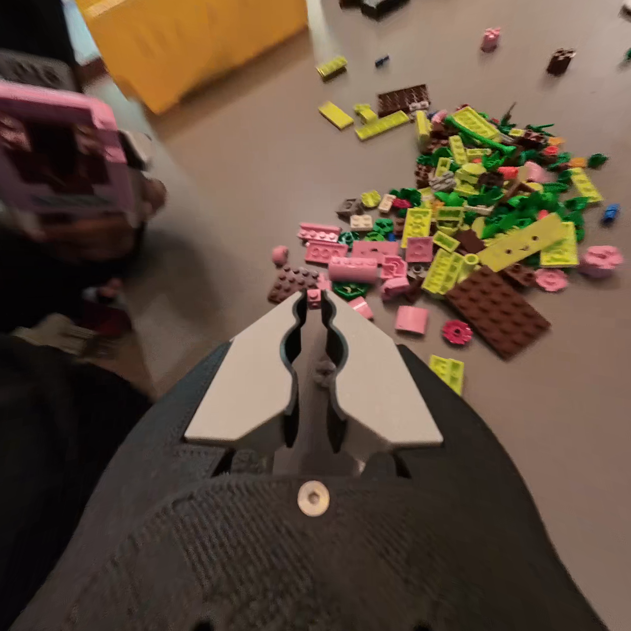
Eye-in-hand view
estimated depth of the pink tile @ x=411, y=318: 6.4 inches
estimated depth of the large brown plate @ x=495, y=307: 6.0 inches
estimated depth of the surface at x=290, y=121: 11.6 inches
estimated depth of the yellow bin @ x=191, y=47: 13.5 inches
estimated depth of the surface at x=70, y=384: 7.8 inches
estimated depth of the surface at x=397, y=47: 12.2 inches
the surface at x=69, y=156 z distance from camera: 4.7 inches
